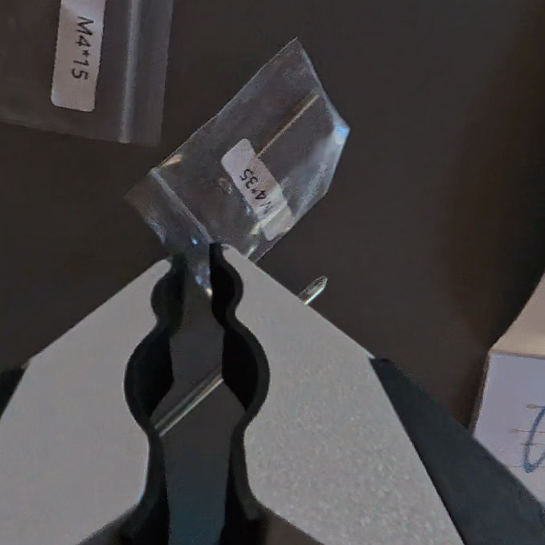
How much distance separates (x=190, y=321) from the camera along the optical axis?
0.158m

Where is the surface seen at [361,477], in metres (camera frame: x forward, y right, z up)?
(0.076, 0.012, -0.028)

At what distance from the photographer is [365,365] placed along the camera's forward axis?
0.097 m

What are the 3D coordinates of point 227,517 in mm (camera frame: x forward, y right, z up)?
(80, -7, -36)

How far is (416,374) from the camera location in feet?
0.672

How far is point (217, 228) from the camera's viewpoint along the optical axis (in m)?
0.155

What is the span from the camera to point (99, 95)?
13.7cm

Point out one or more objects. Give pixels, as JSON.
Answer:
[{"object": "small clear zip bag", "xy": [247, 159]}]

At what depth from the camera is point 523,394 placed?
233 mm

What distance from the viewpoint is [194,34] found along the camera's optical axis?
147 millimetres

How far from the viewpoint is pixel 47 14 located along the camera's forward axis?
129mm
